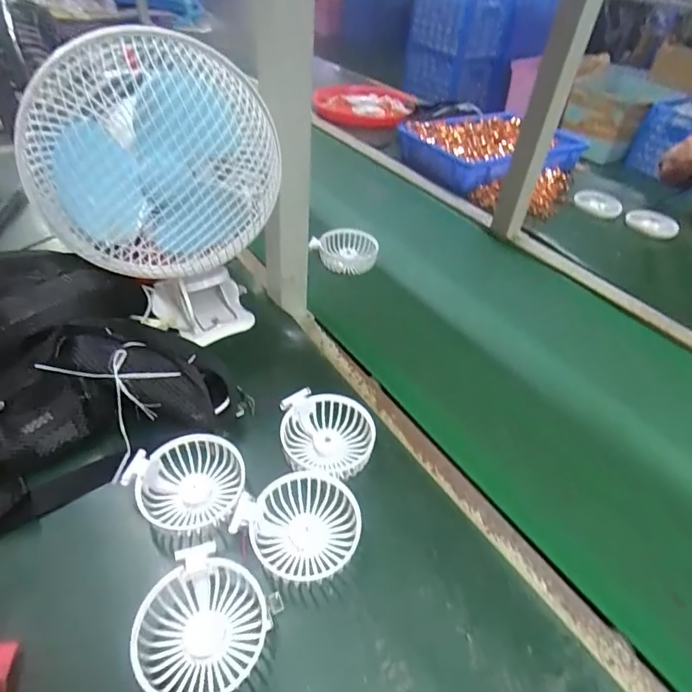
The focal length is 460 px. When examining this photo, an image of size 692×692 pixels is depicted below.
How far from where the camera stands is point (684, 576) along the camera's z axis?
38.9 cm

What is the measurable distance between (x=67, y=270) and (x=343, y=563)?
44.3cm

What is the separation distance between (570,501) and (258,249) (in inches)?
19.81

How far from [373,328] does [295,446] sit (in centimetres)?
28.8

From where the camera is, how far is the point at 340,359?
1.821 ft

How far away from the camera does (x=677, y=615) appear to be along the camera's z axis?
37.7 centimetres

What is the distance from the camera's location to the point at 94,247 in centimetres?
41.1

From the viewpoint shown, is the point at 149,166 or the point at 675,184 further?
the point at 675,184

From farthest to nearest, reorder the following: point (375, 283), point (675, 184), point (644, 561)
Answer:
point (675, 184) > point (375, 283) > point (644, 561)

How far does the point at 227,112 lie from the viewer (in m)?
0.369

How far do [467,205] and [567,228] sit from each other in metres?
0.187

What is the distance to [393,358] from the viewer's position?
675 millimetres

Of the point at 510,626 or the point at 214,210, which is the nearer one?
the point at 510,626

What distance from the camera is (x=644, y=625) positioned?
382mm

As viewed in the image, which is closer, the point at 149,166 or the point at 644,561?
the point at 149,166

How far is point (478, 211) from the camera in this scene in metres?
0.859

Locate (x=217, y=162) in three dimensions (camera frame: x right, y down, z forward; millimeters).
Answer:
(-106, -151, 383)

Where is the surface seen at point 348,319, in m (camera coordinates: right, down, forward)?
(0.004, -0.041, 0.713)

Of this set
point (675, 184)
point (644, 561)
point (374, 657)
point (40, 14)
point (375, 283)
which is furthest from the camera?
point (675, 184)

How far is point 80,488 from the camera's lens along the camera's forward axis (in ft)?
1.380

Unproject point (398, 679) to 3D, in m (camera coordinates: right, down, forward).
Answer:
(0.037, 0.239, 0.332)

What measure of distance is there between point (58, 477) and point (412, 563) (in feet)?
1.056

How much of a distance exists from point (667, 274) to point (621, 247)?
0.092 m
